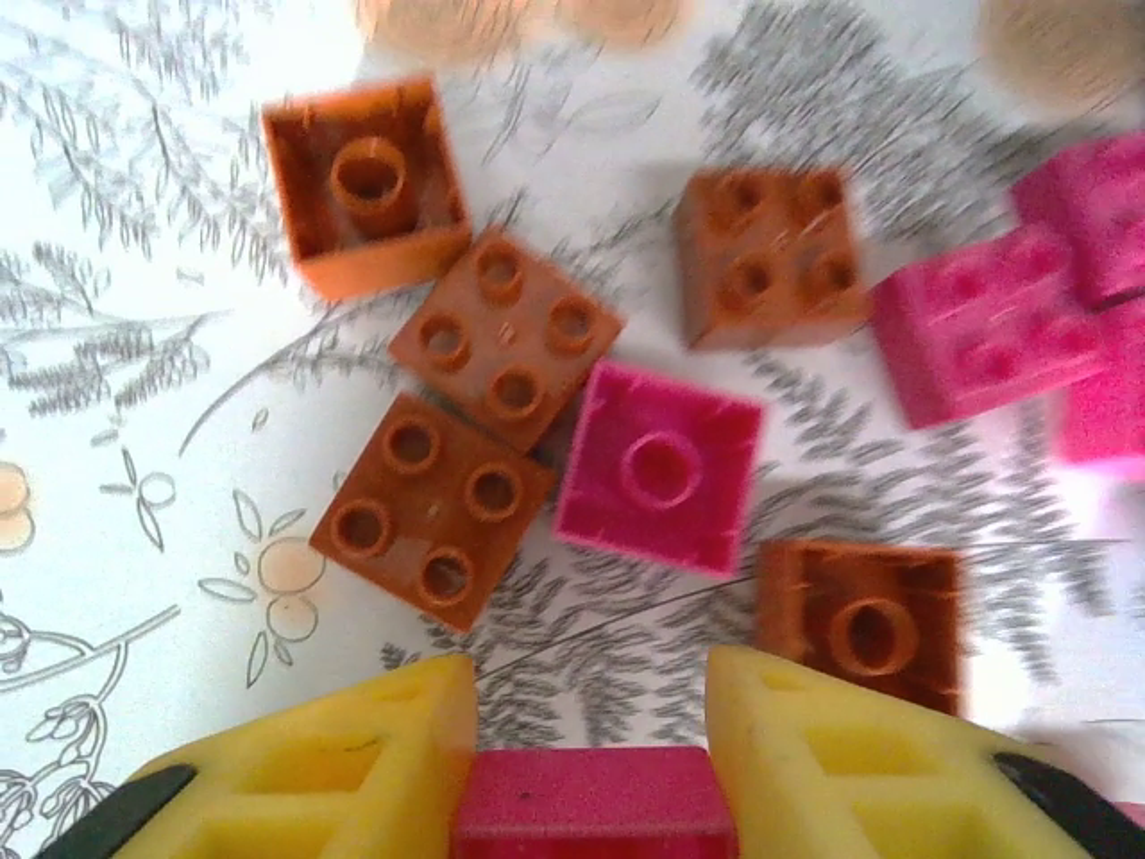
(1) In a mirror-image copy of this photo, is the pink brick near <657, 475> to the left or right of the small orange-brown studded plastic brick near <435, 505>?
[A] right [B] left
Solution: B
(2) Would a line sliding down from the top of the photo reach the small orange-brown studded plastic brick near <435, 505> before the magenta brick near <984, 330>?
[A] yes [B] no
Solution: B
(3) In a left-right flipped copy of this picture, which side would the small orange-brown studded plastic brick near <435, 505> be on relative to the magenta brick near <984, 330>, right or left?
[A] right [B] left
Solution: A
(4) Pick the item nearer the photo's left edge: the pink brick near <657, 475> or the magenta brick near <984, 330>?
[A] the magenta brick [B] the pink brick
Solution: B
(5) If each object's y is its pixel distance from the top edge of the image, which is farther from zero, the small orange-brown studded plastic brick near <435, 505> or the magenta brick near <984, 330>?
[A] the magenta brick [B] the small orange-brown studded plastic brick
Solution: B
